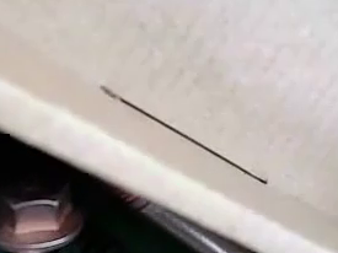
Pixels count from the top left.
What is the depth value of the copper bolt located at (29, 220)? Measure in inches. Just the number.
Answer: 3.8
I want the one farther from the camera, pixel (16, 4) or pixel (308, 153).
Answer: pixel (308, 153)
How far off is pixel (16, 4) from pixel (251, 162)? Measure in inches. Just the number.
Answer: 2.4
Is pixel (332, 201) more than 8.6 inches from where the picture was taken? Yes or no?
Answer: no
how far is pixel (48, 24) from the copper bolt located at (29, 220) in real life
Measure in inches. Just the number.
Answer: 1.4
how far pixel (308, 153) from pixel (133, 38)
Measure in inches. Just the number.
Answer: 2.0
